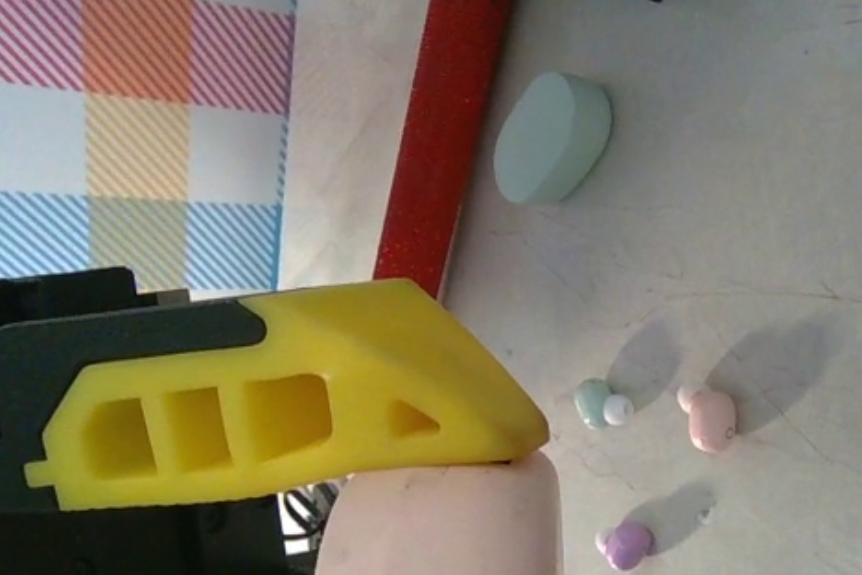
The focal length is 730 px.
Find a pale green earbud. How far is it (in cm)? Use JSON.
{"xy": [594, 404], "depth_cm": 30.1}
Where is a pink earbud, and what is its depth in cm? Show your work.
Pixel: (710, 421)
Opposite edges: (700, 386), (722, 448)
Size in the image = √((722 - 700)² + (448 - 386)²) = 66 px
True size ≈ 2.3 cm
Depth = focal length × true size / size in the image = 730 × 2.3 / 66 = 25.4 cm
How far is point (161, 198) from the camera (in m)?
0.672
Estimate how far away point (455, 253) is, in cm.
41.1
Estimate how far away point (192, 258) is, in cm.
70.8
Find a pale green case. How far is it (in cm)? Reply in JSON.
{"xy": [553, 139], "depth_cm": 29.5}
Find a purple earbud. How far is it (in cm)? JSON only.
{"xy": [625, 542], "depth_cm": 29.3}
